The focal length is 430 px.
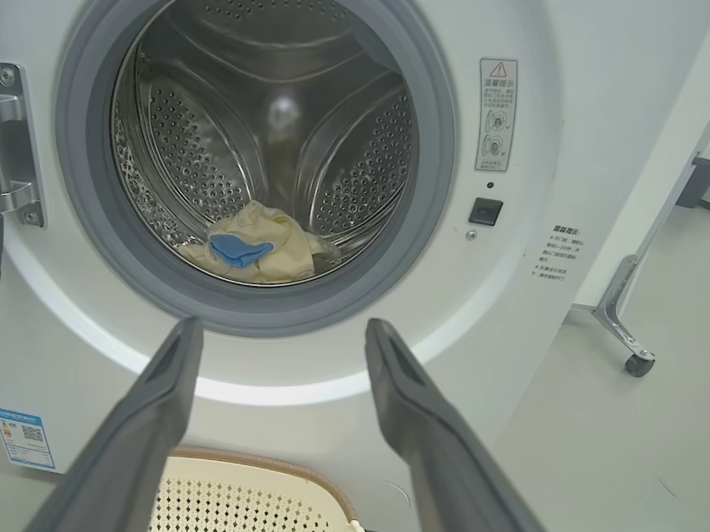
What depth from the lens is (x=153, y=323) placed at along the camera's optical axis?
394mm

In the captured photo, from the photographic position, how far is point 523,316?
381 millimetres

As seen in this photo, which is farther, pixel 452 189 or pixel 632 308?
pixel 632 308

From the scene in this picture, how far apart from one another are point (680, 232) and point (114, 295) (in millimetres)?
2755

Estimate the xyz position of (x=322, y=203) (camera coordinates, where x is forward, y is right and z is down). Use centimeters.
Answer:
(59.6, -4.5, -8.7)

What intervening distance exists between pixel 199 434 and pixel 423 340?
0.868 feet

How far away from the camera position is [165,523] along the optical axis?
18.51 inches

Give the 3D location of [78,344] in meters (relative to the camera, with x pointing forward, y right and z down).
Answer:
(0.380, -0.273, 0.079)

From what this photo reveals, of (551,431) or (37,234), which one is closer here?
(37,234)

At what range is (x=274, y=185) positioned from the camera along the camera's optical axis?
0.632 meters

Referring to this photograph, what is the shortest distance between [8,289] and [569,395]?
0.998 meters

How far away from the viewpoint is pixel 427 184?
0.339 metres

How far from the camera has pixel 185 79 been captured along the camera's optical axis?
54.9 cm

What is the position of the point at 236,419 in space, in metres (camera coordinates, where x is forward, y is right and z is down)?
(0.437, -0.126, 0.166)

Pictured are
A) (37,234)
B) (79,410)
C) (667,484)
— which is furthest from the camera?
(667,484)

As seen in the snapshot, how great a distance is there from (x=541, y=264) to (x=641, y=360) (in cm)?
88.5

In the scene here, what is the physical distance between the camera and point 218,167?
582 mm

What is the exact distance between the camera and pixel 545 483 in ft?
2.350

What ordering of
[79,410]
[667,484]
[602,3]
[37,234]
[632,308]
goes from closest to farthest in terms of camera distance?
[602,3] → [37,234] → [79,410] → [667,484] → [632,308]

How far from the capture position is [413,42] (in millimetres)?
290

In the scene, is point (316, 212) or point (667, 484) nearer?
point (316, 212)

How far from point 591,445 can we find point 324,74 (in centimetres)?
78.4
